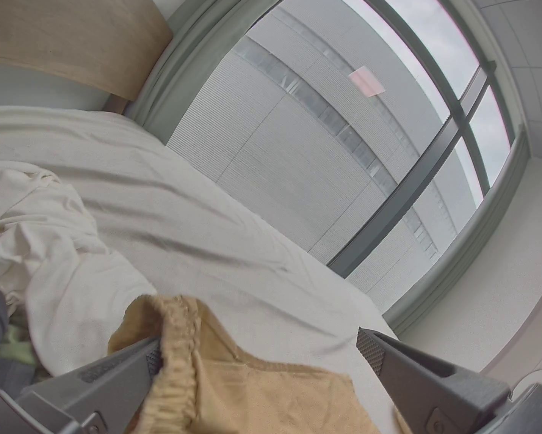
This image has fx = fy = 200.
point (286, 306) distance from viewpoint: 41.6 centimetres.
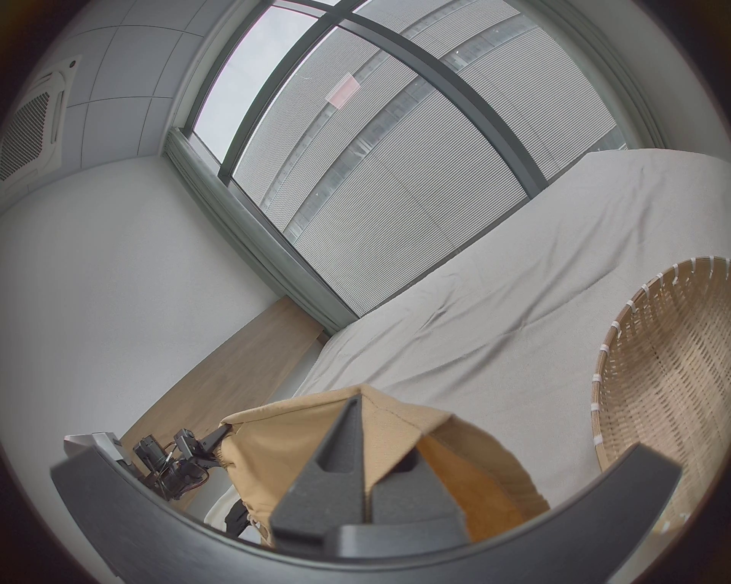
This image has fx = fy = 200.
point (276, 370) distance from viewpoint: 104.5 centimetres.
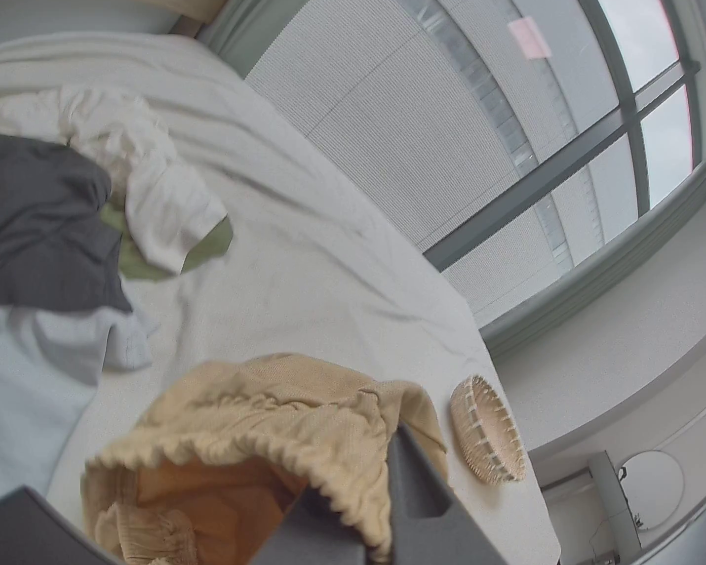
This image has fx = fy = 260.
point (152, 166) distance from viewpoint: 22.1 centimetres.
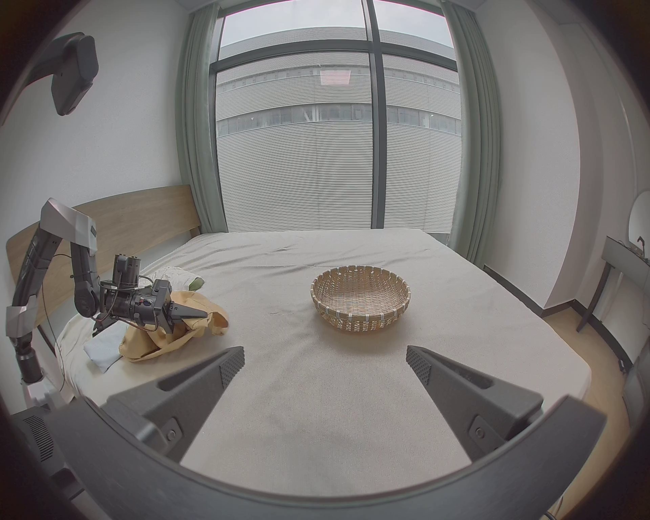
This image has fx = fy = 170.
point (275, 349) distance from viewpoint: 38.2 centimetres.
